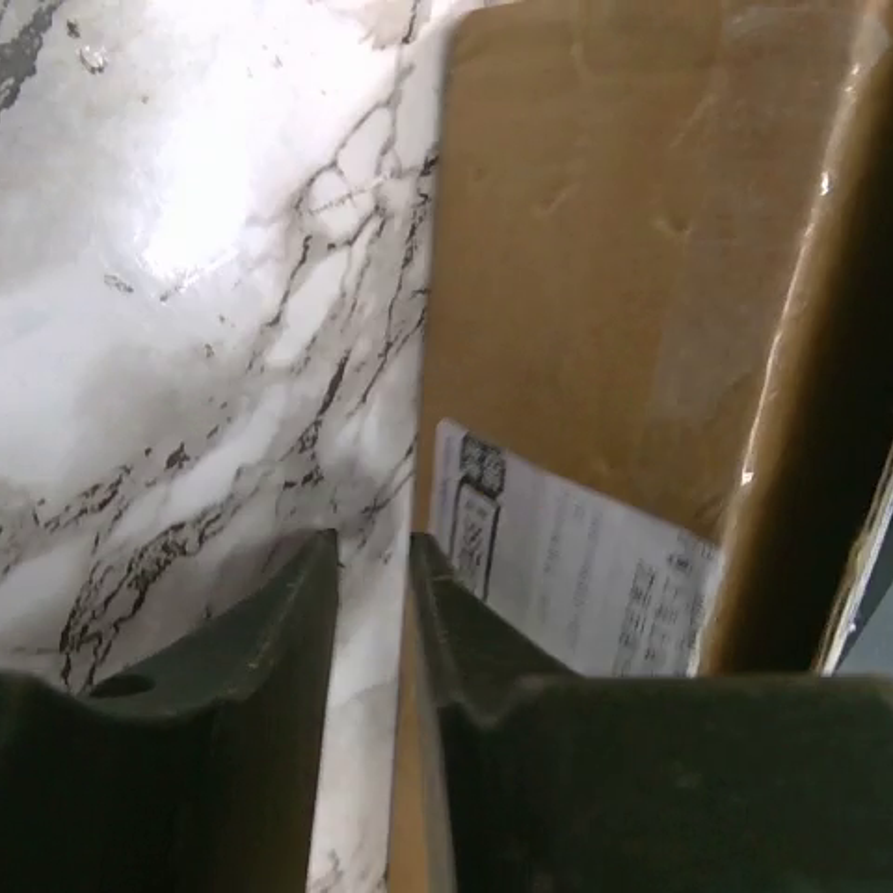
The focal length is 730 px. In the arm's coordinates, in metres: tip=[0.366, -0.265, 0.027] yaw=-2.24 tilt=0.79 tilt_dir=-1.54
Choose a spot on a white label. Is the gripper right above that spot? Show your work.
White label: pixel (611, 586)
Where the gripper would land: (345, 531)
Error right in the image ≈ 0.020 m
Error up in the image ≈ 0.005 m (measured parallel to the ground, though from here the point appears below the landing spot)
Image right, in the arm's axes = (cos(yaw), sin(yaw)) = (cos(-2.24), sin(-2.24)) = (-0.620, -0.784)
Image up, in the arm's axes = (-sin(yaw), cos(yaw)) = (0.784, -0.620)
Move = error right × image right + error up × image up = 0.020 × (-0.620, -0.784) + 0.005 × (0.784, -0.620) = (-0.008, -0.019) m
Target = tip + move = (0.366, -0.265) + (-0.008, -0.019) = (0.358, -0.284) m
Length of the move = √((-0.008)² + (-0.019)²) = 0.021 m
Lined up (within 0.02 m)? 0.021 ≥ 0.02, so no
